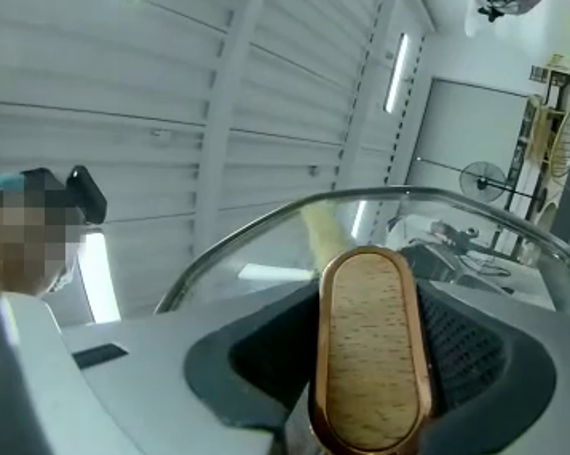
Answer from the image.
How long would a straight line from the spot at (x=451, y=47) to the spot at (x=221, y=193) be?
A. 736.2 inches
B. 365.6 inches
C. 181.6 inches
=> C.
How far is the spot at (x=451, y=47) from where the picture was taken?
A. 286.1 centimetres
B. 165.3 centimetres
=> A.
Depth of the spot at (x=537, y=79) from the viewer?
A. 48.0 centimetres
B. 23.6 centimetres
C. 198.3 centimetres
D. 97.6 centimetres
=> C.
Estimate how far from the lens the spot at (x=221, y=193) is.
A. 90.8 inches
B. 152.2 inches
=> A.
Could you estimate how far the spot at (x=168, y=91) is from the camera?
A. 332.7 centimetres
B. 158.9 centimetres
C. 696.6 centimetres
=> B.
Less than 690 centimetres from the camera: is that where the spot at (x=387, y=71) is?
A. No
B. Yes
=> B.
